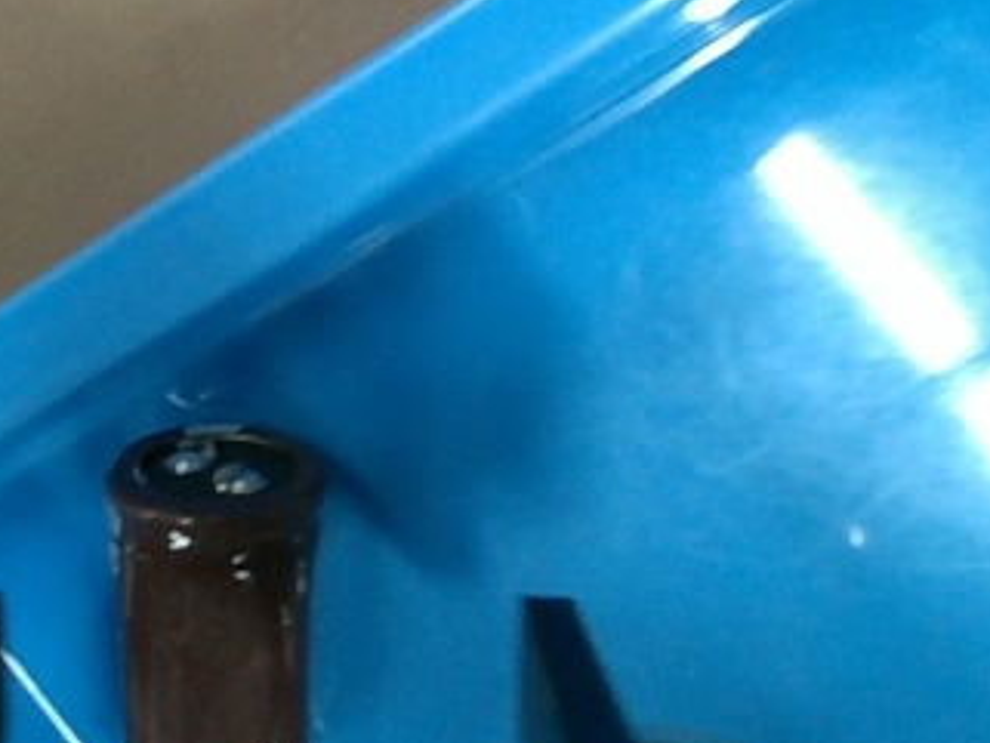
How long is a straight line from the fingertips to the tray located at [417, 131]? 0.082 m
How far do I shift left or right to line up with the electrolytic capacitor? left by 0.005 m
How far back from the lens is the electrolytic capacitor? 0.154 m
